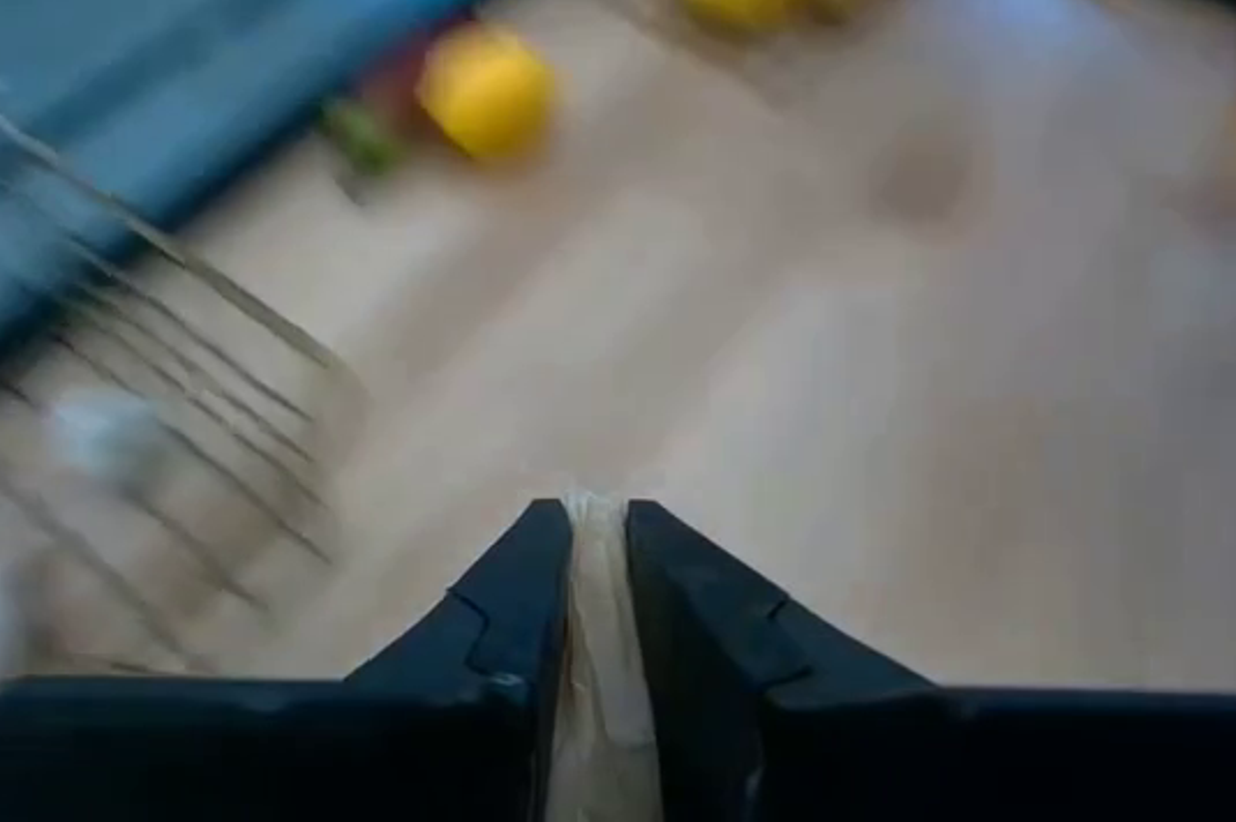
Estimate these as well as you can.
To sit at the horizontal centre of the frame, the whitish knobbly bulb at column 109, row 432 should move right.
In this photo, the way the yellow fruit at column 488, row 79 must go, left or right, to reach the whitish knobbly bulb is left.
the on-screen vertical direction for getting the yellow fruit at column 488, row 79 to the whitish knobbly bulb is down
